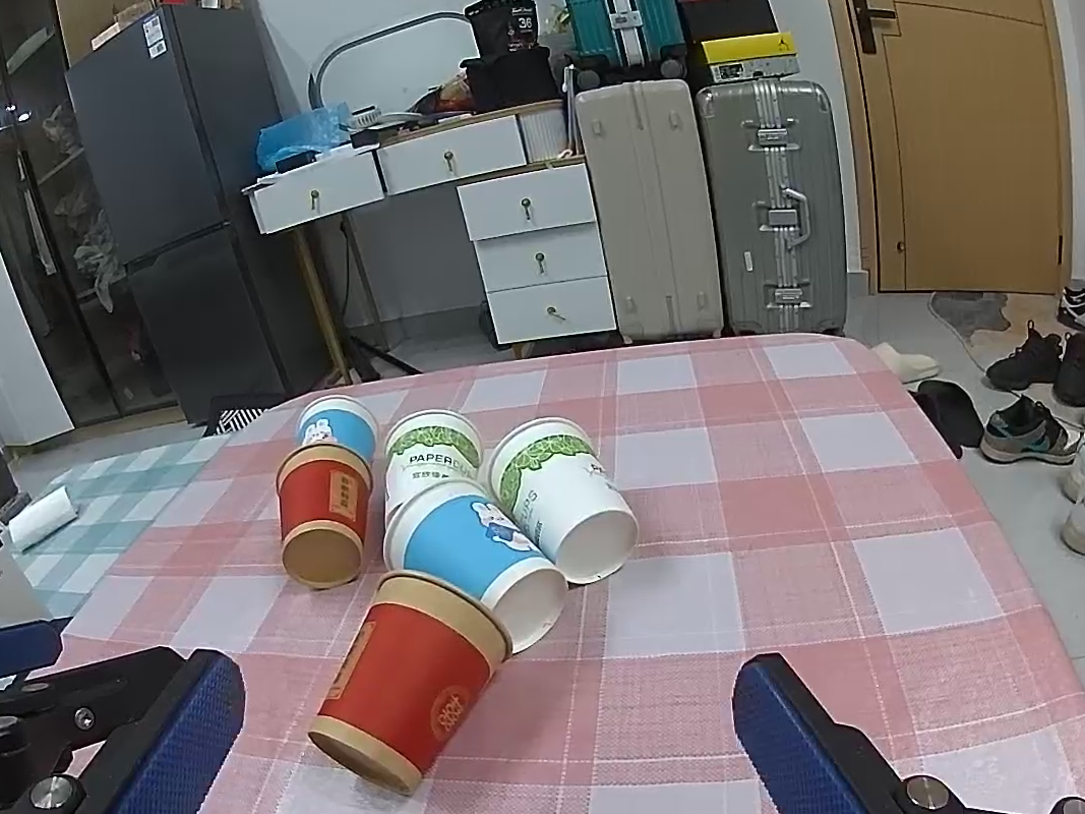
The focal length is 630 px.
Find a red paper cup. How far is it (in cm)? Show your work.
Position in the image: (428, 649)
Edges: (349, 652), (467, 711)
Span in pixels = √((467 − 349)² + (711 − 652)²) = 132 px
Real span ≈ 5.8 cm
Depth = focal length × real span ÷ span in pixels = 630 × 5.8 ÷ 132 = 27.7 cm
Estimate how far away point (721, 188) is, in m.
1.365
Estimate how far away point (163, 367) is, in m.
2.025
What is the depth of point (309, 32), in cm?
170.2
